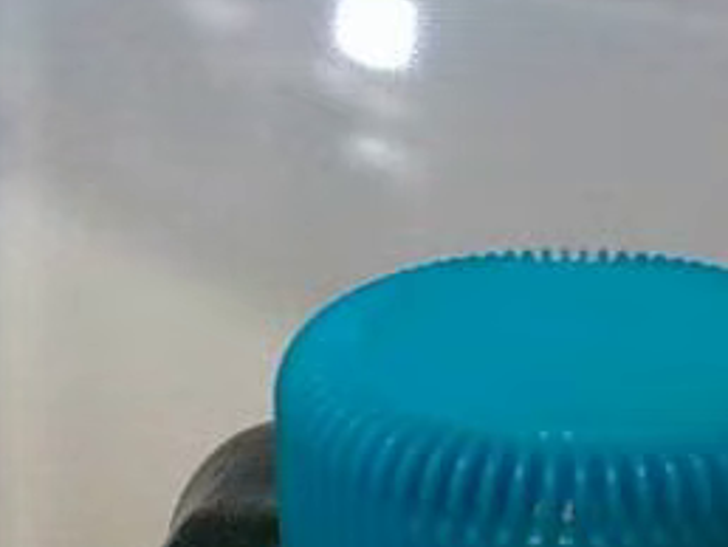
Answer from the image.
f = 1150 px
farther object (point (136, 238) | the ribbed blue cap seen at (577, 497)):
point (136, 238)
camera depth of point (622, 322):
2.6 inches
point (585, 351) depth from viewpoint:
2.5 inches
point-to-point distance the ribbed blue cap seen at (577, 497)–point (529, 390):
0.3 inches
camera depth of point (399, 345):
2.6 inches
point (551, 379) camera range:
2.4 inches
